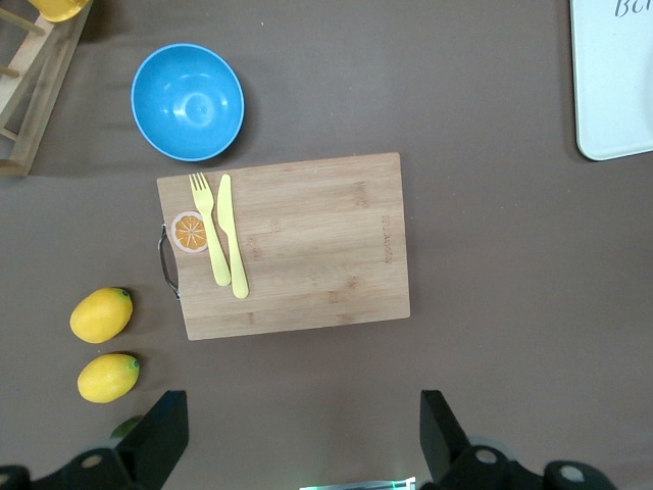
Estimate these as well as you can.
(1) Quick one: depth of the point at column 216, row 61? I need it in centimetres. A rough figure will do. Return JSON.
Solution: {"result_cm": 47}
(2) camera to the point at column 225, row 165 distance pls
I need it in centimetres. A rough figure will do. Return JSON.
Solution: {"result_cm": 54}
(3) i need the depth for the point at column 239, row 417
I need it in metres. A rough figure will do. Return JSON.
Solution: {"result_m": 0.62}
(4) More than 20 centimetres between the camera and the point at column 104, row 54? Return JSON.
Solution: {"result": true}
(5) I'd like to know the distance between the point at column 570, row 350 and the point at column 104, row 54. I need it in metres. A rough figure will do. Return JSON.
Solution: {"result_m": 0.79}
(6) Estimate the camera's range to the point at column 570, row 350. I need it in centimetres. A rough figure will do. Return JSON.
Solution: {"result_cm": 61}
